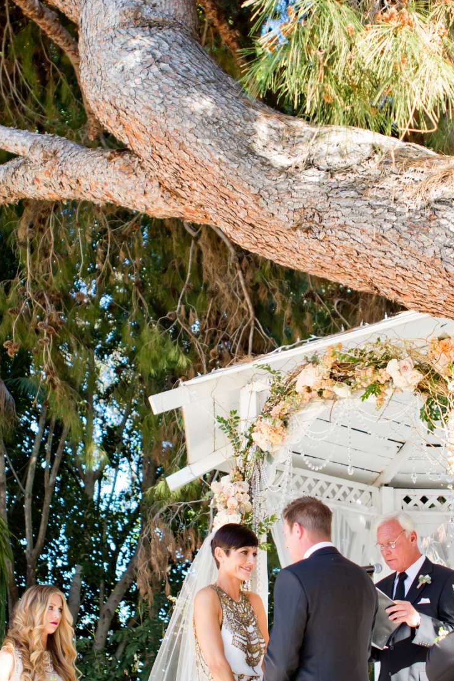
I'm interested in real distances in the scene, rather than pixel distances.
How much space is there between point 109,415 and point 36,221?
10.8 feet

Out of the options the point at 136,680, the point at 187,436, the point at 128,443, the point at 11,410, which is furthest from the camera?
the point at 128,443

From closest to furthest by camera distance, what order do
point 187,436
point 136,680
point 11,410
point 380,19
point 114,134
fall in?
1. point 380,19
2. point 114,134
3. point 187,436
4. point 11,410
5. point 136,680

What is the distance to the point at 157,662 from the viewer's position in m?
5.07

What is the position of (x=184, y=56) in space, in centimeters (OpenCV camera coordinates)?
(-16, -106, 446)

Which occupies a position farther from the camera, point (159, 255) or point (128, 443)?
point (128, 443)

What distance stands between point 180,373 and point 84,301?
0.97m

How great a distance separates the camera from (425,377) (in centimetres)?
521

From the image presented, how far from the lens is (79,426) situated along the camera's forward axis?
7424mm

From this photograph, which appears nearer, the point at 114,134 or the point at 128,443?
the point at 114,134

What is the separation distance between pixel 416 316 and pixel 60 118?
3484 mm

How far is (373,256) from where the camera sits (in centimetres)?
383

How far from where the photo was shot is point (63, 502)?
10.7m

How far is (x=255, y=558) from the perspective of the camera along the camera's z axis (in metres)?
5.05

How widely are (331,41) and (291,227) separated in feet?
2.08

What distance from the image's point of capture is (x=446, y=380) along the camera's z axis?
511 cm

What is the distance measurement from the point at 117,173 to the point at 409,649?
10.2ft

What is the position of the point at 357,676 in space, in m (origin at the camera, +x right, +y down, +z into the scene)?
(0.48, 1.24, 4.37)

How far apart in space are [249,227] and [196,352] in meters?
3.72

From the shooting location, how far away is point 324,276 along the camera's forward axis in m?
4.06

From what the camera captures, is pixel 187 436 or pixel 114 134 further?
pixel 187 436

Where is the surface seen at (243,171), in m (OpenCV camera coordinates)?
(0.06, -0.58, 4.09)

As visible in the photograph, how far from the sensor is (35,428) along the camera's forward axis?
10713 millimetres
